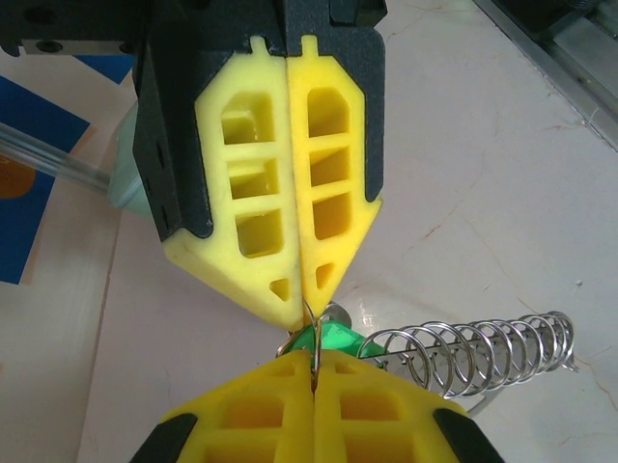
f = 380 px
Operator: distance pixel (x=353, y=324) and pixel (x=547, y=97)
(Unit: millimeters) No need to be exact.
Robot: approx. 214 mm
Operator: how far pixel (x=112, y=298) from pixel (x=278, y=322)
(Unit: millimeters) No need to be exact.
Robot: approx. 672 mm
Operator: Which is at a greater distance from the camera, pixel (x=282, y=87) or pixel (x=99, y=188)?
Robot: pixel (x=99, y=188)
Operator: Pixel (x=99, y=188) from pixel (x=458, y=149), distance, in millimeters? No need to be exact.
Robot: approx. 783 mm
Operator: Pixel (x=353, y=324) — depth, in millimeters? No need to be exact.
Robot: approx. 300 mm
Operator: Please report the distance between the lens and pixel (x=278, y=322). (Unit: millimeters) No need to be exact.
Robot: approx. 90 mm
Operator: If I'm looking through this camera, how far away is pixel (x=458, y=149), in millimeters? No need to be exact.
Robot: approx. 294 mm
